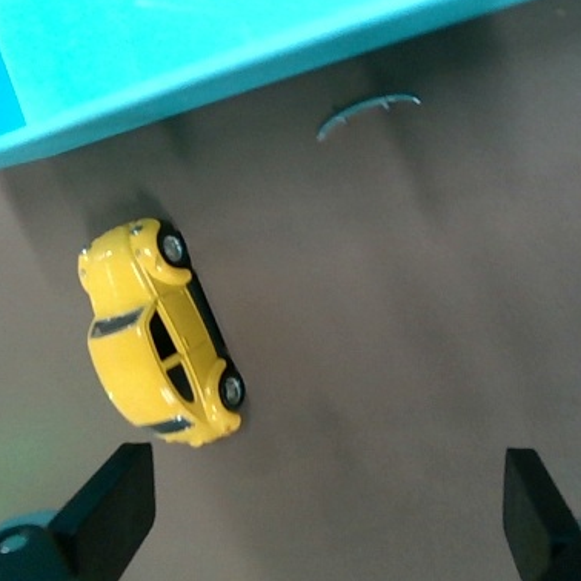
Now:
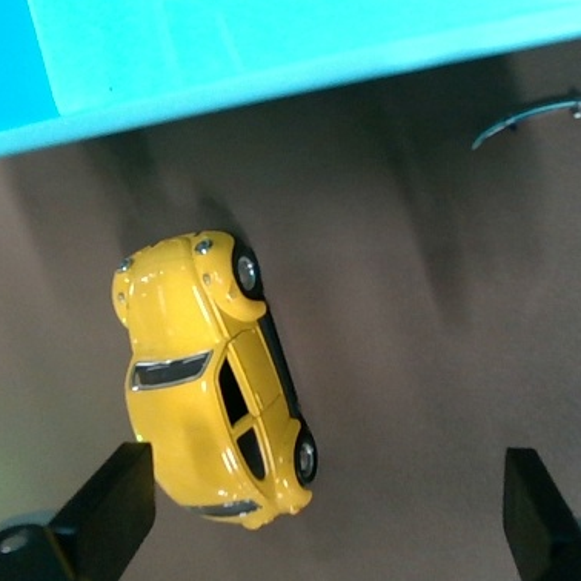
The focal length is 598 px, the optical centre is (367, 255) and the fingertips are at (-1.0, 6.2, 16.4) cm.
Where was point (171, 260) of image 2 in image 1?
[115, 242]
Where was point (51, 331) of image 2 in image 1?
[44, 305]
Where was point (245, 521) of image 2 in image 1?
[190, 440]
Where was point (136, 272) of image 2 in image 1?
[92, 253]
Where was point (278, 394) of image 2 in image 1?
[206, 339]
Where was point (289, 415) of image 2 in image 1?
[217, 356]
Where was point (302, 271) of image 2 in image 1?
[216, 244]
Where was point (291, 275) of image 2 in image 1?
[209, 248]
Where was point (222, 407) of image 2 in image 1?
[152, 347]
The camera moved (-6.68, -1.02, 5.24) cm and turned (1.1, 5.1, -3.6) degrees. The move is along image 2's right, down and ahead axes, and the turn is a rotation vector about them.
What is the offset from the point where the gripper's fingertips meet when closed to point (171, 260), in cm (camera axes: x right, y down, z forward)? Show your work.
Match in image 1: (115, 242)
Lens distortion: small
Without the rotation = (115, 242) rotated by (-1.1, -5.1, 3.6) degrees = (51, 235)
Parallax in x = 51 - 171 = -120 px
Pixels from centre = 51 - 367 = -316 px
Depth = (focal length * move right - pixels from centre * move ahead) / parallax = (598 * (-6.68) - (-316) * 5.24) / (-120) = (-3994.64 - (-1655.84)) / (-120) = -2338.8 / (-120) = 19.5 cm
Right of the camera = (x - centre x) * depth / focal length = (171 - 367) * 19.5 / 598 = -6.4 cm
Down from the camera = (y - centre y) * depth / focal length = (260 - 255) * 19.5 / 598 = 0.2 cm
Offset = (right, down, depth) - fingertips = (-6.4, 0.2, 19.5) - (-1.0, 6.2, 16.4) = (-5.4, -6.0, 3.1) cm
Between the fingers? no
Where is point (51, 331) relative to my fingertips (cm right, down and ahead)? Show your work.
Match in image 1: (44, 305)
Lens distortion: small
Without the rotation = (44, 305) rotated by (-1.1, -5.1, 3.6) degrees = (-32, 296)
Parallax in x = -32 - 51 = -83 px
Pixels from centre = -32 - 367 = -399 px
Depth = (focal length * move right - pixels from centre * move ahead) / parallax = (598 * (-6.68) - (-399) * 5.24) / (-83) = (-3994.64 - (-2090.76)) / (-83) = -1903.88 / (-83) = 22.9 cm
Right of the camera = (x - centre x) * depth / focal length = (51 - 367) * 22.9 / 598 = -12.1 cm
Down from the camera = (y - centre y) * depth / focal length = (331 - 255) * 22.9 / 598 = 2.9 cm
Offset = (right, down, depth) - fingertips = (-12.1, 2.9, 22.9) - (-1.0, 6.2, 16.4) = (-11.1, -3.3, 6.5) cm
Between the fingers? no
